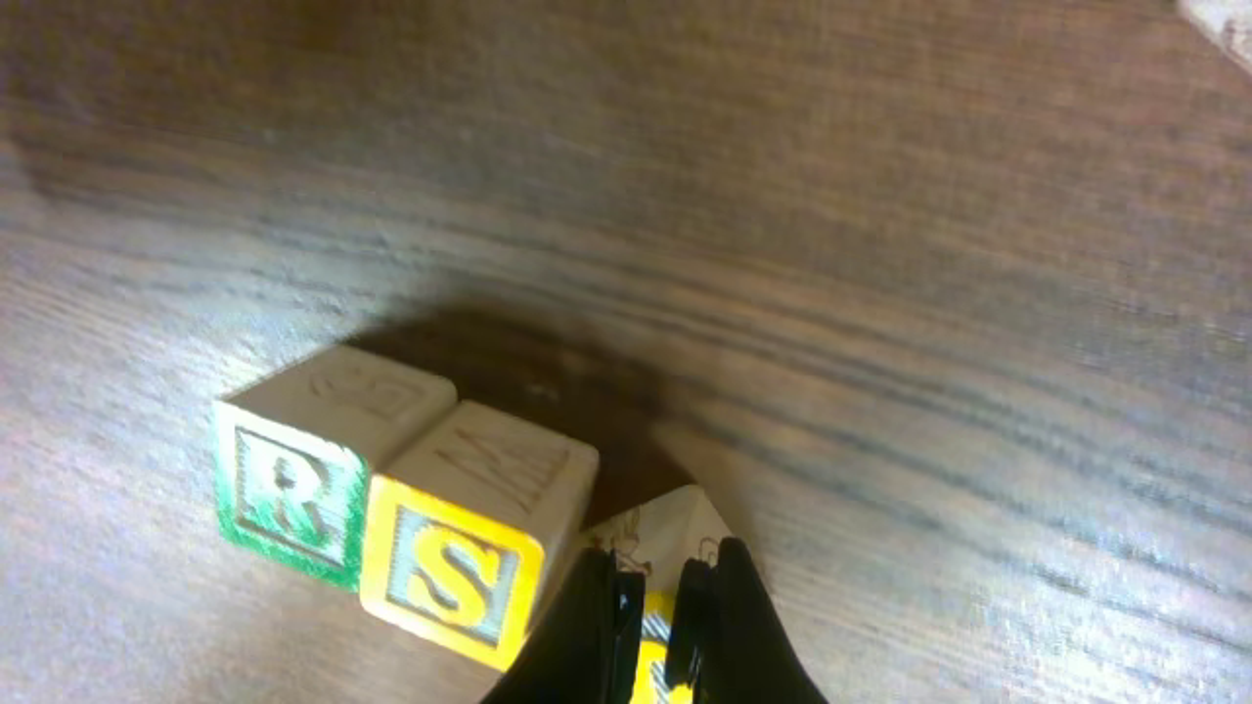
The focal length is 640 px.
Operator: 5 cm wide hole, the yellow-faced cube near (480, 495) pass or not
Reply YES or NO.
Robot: YES
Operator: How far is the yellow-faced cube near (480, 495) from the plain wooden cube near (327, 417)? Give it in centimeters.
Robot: 2.9
